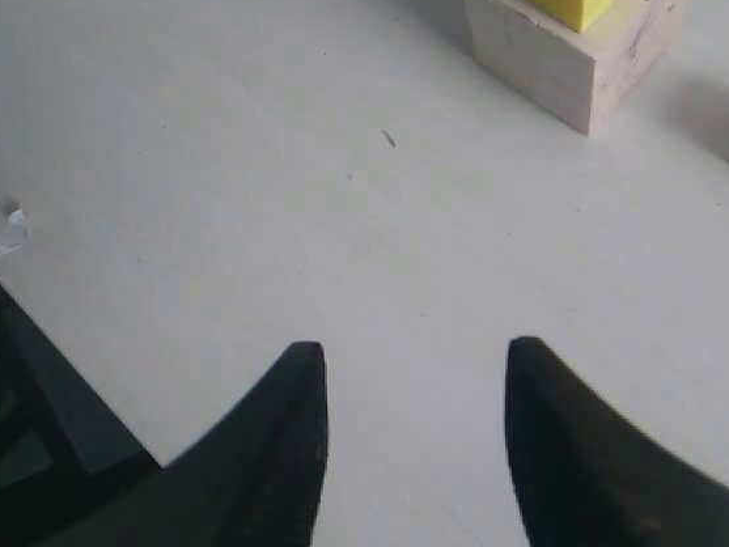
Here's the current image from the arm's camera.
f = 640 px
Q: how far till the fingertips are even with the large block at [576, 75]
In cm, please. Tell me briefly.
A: The large block at [576, 75]: 20.6 cm.
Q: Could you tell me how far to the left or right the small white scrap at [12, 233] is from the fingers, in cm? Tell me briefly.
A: About 25.2 cm left, I think.
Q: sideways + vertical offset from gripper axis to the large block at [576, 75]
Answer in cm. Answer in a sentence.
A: Go 8.1 cm right and 2.6 cm up.
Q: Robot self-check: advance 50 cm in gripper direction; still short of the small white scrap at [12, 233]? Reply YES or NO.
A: NO.
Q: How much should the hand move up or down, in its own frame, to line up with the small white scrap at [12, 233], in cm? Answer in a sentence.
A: It's 8.8 cm down.
